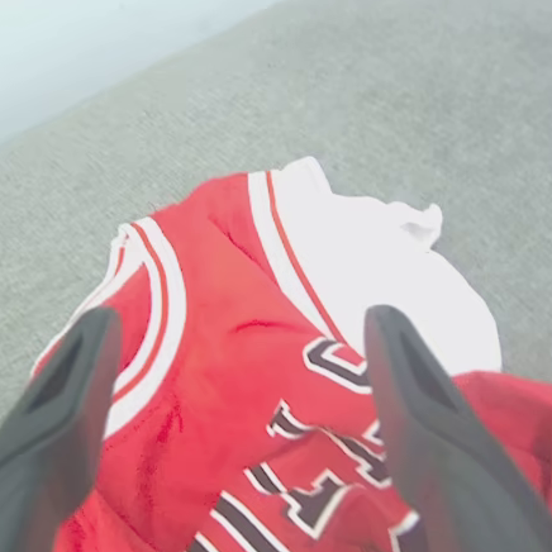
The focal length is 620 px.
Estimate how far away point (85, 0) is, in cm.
58.6
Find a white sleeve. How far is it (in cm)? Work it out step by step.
Position in the image: (348, 243)
Opposite edges: (254, 224), (490, 313)
Size in pixels = sqrt((490 - 254)**2 + (313 - 224)**2) = 252 px
Actual size ~ 11.9 cm
Depth = focal length * actual size / size in pixels = 620 * 11.9 / 252 = 29.3 cm
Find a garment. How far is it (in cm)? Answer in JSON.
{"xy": [242, 551], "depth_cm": 19.9}
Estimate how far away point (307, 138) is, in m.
0.378
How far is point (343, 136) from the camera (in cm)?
37.6
